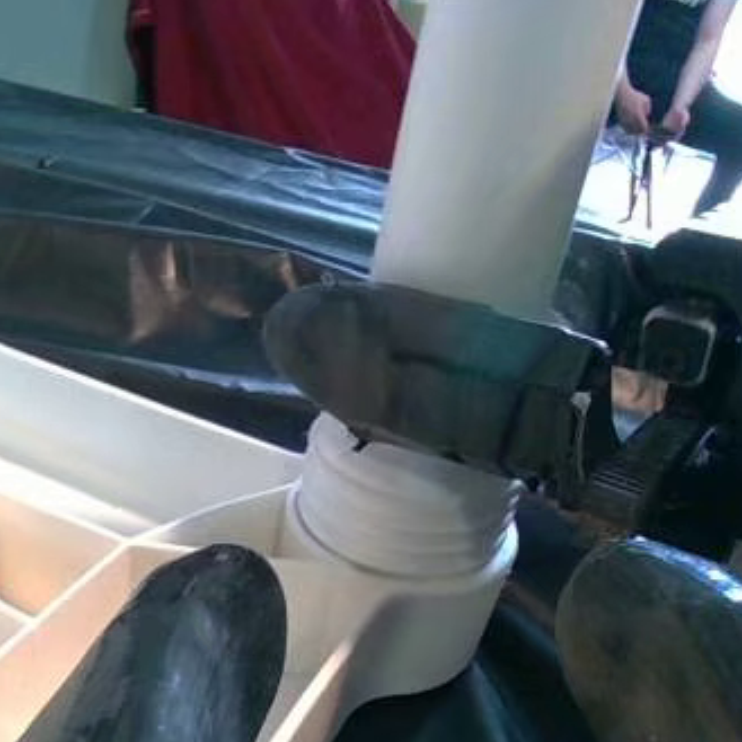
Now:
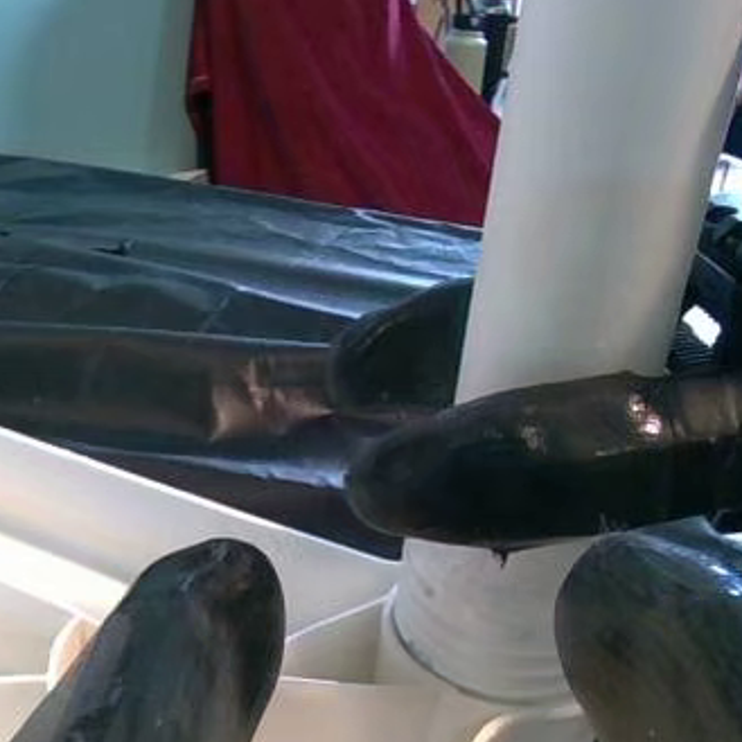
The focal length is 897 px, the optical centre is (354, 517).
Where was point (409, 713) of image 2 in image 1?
[305, 589]
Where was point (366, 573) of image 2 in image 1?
[273, 464]
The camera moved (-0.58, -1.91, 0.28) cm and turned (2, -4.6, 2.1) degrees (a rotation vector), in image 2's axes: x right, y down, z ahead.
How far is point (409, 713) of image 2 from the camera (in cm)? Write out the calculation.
Match in image 1: (305, 589)
Lens distortion: small
Corrected for the turn = (305, 589) rotated by (-2, 4.6, -2.1) degrees = (380, 621)
Parallax in y = 621 - 713 = -92 px
Pixels from centre = 621 - 517 = 104 px
Depth = (focal length · move down - pixels from centre · move ahead) / parallax = (897 · (-1.91) - 104 · 0.28) / (-92) = (-1713.27 - 29.12) / (-92) = -1742.39 / (-92) = 18.9 cm
